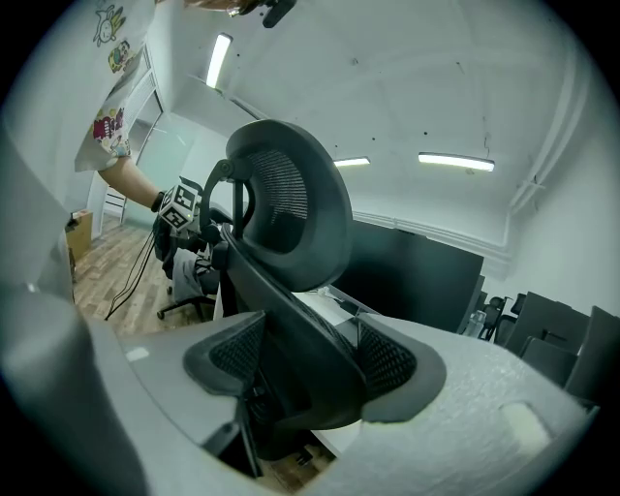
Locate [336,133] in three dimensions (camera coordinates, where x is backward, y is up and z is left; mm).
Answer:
(-2548, 2271, -528)

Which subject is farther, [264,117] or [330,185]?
[264,117]

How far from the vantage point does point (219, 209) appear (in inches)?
15.39

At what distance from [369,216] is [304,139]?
354.4 centimetres

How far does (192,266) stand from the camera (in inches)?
29.98

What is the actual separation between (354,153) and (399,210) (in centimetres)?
161.4

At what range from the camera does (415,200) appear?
2.528m

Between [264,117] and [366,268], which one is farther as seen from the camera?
[264,117]

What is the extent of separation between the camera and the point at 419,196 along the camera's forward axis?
8.067 ft

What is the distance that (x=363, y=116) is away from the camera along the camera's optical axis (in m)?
1.920

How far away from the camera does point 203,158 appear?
7.770ft

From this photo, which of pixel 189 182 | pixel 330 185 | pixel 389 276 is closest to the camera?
pixel 330 185

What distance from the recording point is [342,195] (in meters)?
0.113

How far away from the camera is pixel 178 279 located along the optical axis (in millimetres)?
704

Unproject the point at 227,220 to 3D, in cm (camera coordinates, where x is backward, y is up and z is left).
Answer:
(-41.0, 7.3, 25.6)

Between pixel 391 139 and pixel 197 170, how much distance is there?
3.796 metres

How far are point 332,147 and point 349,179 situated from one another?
3.479ft

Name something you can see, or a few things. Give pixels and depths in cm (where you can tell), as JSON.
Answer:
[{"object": "chair", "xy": [290, 202]}, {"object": "monitor", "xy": [417, 271], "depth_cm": 41.8}]
